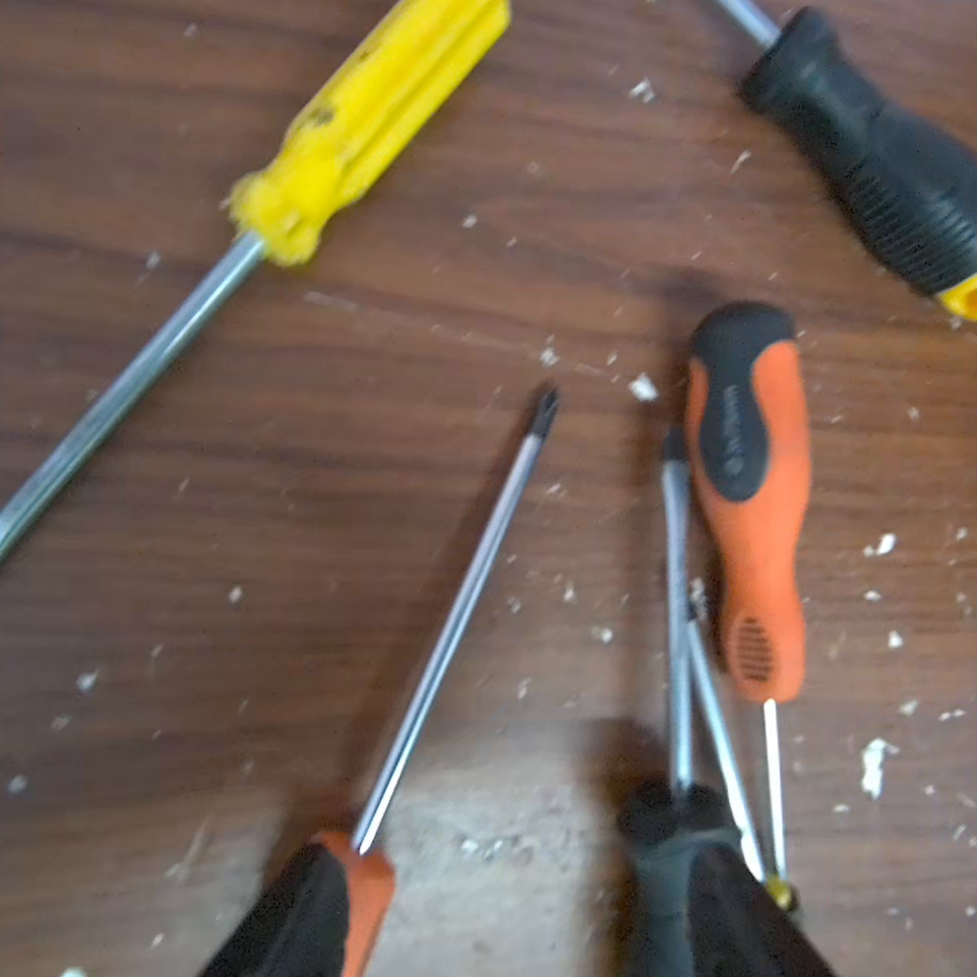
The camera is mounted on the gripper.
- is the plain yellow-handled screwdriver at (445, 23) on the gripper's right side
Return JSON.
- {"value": false}
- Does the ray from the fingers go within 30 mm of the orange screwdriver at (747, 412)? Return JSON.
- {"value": false}
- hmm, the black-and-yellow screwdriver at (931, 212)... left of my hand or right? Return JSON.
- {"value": "right"}
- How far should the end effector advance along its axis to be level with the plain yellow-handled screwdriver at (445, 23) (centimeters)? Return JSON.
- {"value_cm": 9.2}
